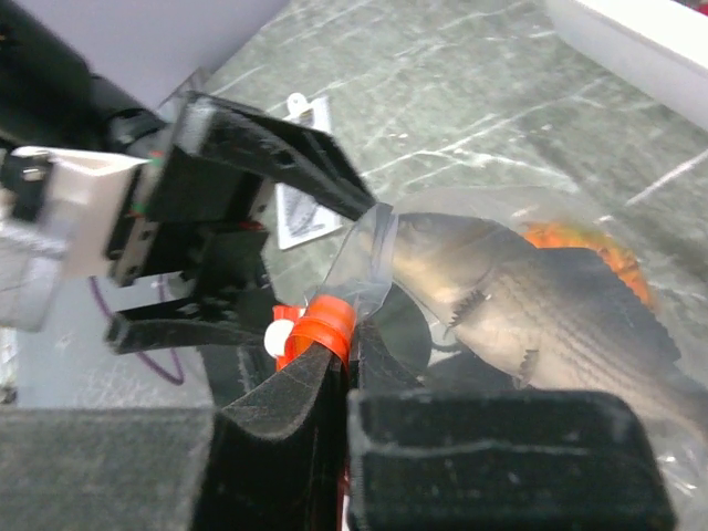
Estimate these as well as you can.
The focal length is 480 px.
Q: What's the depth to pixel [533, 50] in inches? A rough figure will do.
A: 18
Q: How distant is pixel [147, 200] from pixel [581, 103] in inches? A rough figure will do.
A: 15
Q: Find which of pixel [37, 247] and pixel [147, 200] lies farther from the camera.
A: pixel [147, 200]
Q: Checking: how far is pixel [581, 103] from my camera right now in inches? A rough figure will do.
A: 16
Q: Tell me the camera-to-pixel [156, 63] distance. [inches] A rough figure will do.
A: 28
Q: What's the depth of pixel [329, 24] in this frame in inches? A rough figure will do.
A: 24
